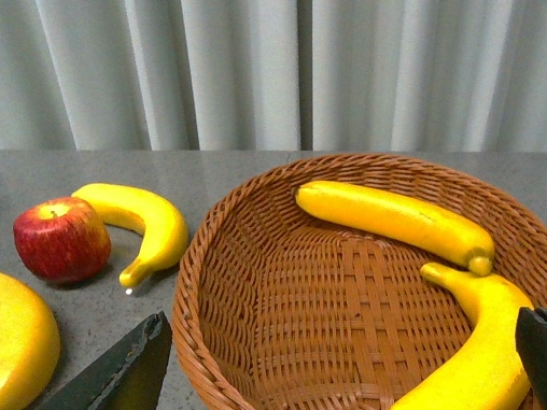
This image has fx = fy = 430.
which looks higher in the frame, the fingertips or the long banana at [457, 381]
The fingertips.
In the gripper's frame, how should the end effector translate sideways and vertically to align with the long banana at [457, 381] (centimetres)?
right by 7.7, down by 11.4
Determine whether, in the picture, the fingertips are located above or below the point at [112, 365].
Above.
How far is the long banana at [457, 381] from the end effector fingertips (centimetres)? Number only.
15.7
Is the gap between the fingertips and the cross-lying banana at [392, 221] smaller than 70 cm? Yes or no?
Yes.
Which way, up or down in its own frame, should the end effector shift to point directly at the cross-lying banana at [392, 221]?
down
